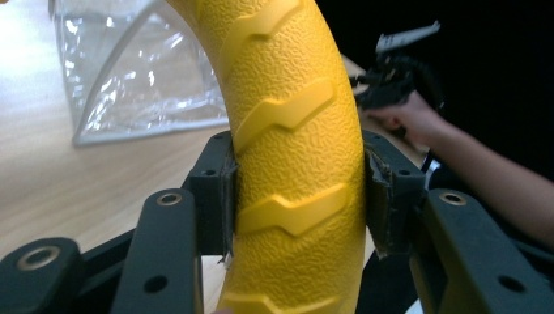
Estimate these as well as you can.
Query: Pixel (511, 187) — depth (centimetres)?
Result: ~44.0 centimetres
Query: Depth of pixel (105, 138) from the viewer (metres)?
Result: ~0.295 metres
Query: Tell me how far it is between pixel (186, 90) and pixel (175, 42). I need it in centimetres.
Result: ~12.0 centimetres
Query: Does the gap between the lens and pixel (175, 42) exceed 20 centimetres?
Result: yes
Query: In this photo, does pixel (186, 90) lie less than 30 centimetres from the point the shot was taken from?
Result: no
